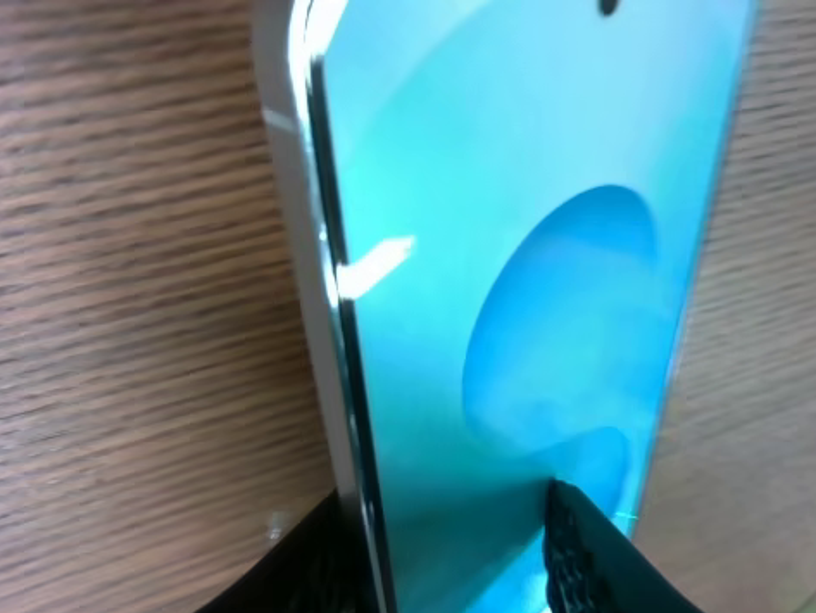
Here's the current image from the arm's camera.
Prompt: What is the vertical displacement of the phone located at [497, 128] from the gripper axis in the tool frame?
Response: 6.2 centimeters up

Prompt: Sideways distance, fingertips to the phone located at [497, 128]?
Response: 0.5 centimeters right

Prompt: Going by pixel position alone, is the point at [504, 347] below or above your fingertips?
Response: above

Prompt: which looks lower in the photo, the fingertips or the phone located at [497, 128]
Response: the fingertips

